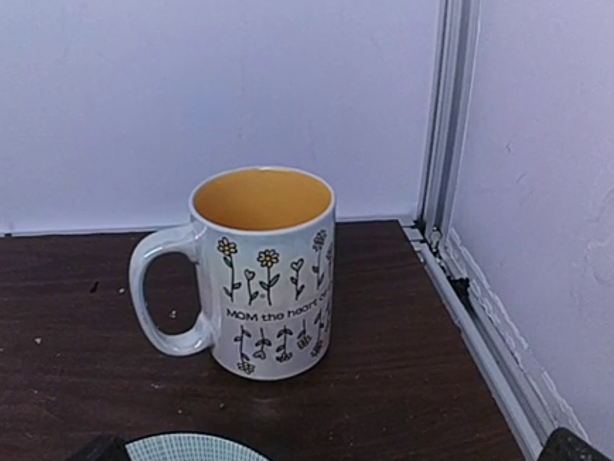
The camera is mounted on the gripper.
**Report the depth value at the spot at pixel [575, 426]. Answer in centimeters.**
approx. 29.0 cm

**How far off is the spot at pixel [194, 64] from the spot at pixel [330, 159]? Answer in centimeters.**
approx. 17.1 cm

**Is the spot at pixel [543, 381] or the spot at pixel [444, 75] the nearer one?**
the spot at pixel [543, 381]

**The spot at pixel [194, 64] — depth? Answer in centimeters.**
approx. 43.5 cm

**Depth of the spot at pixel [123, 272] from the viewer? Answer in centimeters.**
approx. 41.3 cm

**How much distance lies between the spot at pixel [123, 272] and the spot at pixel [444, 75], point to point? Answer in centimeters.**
approx. 36.2 cm

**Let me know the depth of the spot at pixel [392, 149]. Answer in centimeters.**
approx. 50.4 cm

